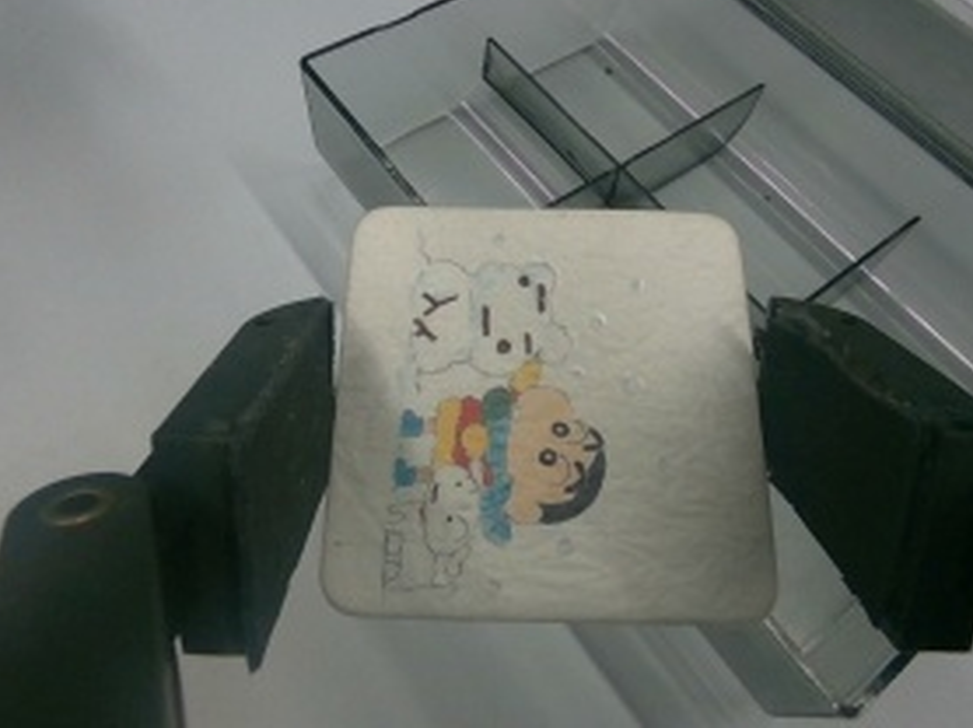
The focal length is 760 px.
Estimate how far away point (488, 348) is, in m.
0.092
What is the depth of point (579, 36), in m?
0.255
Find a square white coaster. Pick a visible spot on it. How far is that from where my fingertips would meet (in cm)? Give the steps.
Where the fingertips would meet: pixel (541, 365), depth ≈ 11.2 cm
Square white coaster: pixel (547, 484), depth ≈ 8.6 cm
Forward = object depth - fingertip depth = 8.6 - 11.2 = -2.6 cm
Right of the fingertips ≈ -0.1 cm
Down from the fingertips ≈ 1.2 cm
Straight-line distance = √(forward² + right² + down²) = √((-2.6)² + (-0.1)² + 1.2²) = 2.9 cm
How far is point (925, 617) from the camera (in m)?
0.068
